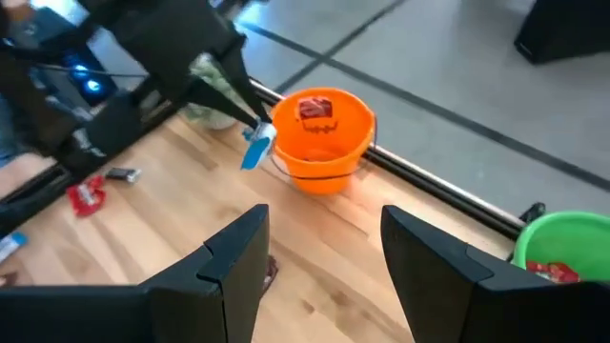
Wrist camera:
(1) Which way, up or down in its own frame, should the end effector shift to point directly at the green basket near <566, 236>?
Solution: down
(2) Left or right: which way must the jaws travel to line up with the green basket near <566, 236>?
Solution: right
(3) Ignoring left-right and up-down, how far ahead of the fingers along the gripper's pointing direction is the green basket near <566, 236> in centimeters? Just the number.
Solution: 23.3
